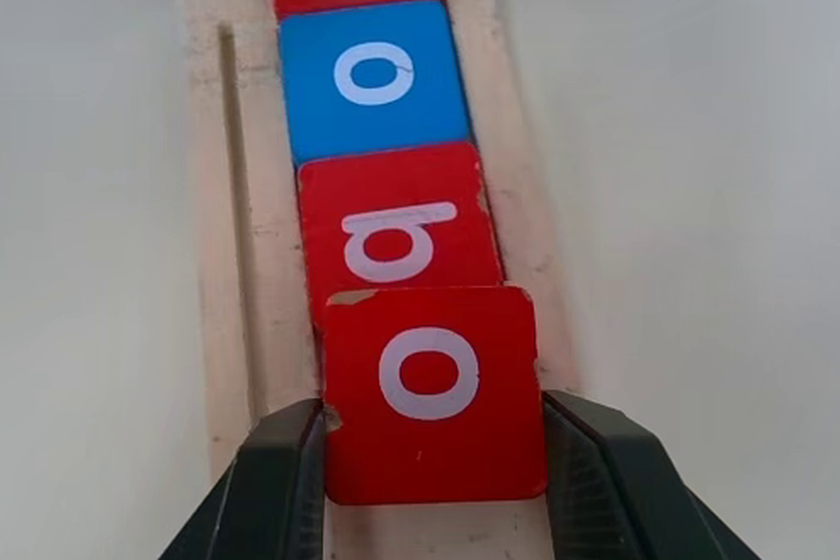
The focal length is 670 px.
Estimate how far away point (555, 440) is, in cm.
8.9
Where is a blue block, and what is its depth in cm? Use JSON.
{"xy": [371, 77], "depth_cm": 11.8}
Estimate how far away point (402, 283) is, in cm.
10.8
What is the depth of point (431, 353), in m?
0.095
